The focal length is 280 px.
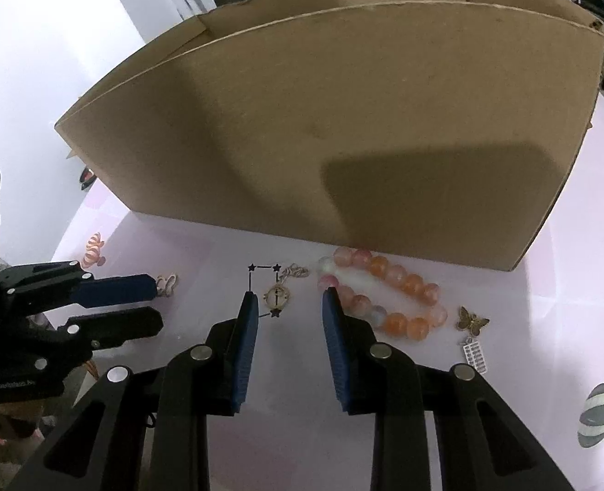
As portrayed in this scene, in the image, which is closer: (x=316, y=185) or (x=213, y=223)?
(x=316, y=185)

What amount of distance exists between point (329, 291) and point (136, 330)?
0.100 meters

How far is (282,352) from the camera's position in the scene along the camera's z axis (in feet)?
0.413

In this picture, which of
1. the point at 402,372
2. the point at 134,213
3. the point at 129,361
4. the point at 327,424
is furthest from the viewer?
the point at 134,213

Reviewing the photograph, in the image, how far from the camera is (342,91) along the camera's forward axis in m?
0.065

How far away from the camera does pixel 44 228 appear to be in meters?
1.020

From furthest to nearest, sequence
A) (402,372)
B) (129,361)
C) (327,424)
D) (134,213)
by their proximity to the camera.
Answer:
(134,213), (129,361), (327,424), (402,372)

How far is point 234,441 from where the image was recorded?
108 mm

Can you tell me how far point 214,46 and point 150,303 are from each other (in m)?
0.160

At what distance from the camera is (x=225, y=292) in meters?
0.153

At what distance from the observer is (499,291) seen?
0.350 feet

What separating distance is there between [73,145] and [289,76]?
0.624ft

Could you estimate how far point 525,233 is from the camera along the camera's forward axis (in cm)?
8.4

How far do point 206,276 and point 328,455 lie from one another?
12.0 centimetres

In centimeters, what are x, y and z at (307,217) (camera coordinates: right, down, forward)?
(0.3, -1.3, 13.2)

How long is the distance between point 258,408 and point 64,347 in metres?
0.097

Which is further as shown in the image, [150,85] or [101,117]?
[101,117]

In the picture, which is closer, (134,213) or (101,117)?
(101,117)

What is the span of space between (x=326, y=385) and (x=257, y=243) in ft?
0.294

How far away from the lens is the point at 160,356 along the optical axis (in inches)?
5.61

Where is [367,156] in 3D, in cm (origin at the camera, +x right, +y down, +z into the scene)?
(2.1, -2.8, 8.4)

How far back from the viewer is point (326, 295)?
0.117 metres

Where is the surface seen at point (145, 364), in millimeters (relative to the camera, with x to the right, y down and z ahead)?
(-94, 74, 143)
